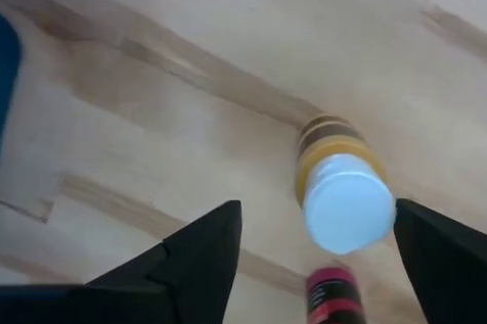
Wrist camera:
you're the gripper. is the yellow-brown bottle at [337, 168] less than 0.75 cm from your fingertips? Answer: Nope
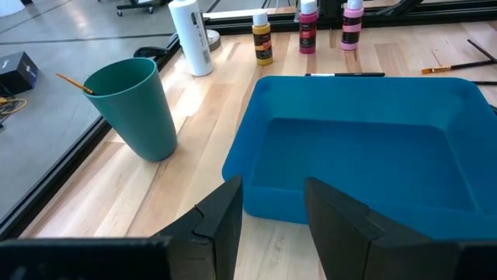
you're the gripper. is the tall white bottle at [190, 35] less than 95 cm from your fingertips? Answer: Yep
